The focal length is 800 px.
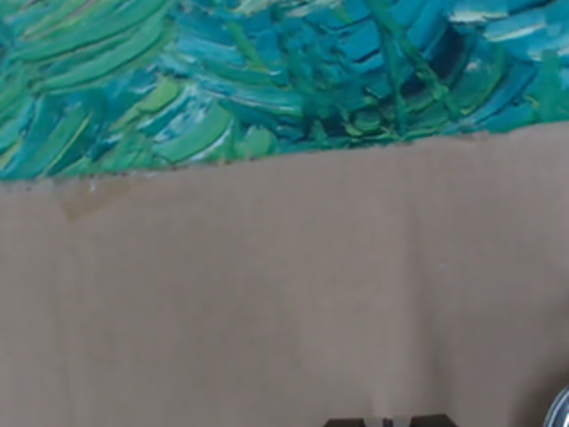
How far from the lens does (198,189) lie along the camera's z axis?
27.7cm

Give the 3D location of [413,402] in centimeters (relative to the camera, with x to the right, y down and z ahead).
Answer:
(4.4, 6.5, 27.4)

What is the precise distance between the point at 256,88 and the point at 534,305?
12.4cm

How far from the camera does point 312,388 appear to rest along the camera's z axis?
27.4cm

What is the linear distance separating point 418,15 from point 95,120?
4.62 inches

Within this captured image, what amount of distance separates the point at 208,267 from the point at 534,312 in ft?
0.375

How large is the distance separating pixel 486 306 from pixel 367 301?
0.042m

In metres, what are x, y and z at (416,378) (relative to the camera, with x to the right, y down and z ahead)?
(0.046, 0.057, 0.274)

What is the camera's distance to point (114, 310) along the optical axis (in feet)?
0.903

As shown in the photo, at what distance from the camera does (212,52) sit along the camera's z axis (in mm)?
283

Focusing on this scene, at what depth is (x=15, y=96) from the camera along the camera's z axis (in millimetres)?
281

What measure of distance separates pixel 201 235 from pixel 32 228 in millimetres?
54

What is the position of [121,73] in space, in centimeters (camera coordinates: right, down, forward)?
(-5.4, -4.7, 28.3)

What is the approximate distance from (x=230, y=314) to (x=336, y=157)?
64 mm

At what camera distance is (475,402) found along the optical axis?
0.274 meters

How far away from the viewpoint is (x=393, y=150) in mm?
279

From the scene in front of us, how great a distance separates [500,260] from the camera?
0.277 meters

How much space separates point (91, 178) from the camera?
27.8 cm
